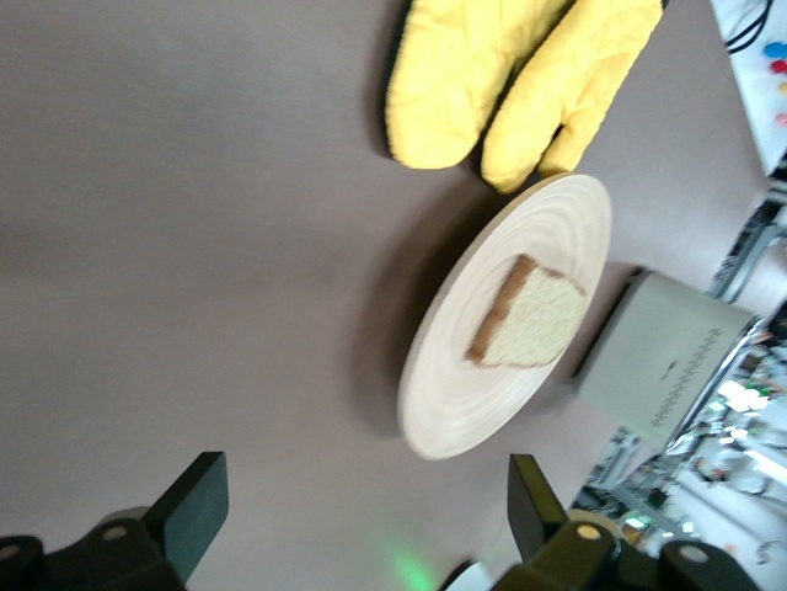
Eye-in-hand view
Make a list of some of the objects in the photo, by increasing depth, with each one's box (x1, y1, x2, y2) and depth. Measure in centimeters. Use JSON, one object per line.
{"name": "yellow oven mitt", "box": [385, 0, 572, 169], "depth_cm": 28.1}
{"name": "yellow oven mitt", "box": [482, 0, 663, 192], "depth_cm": 35.0}
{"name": "round wooden plate", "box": [398, 174, 611, 459], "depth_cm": 46.0}
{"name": "bread slice", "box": [467, 255, 588, 368], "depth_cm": 48.0}

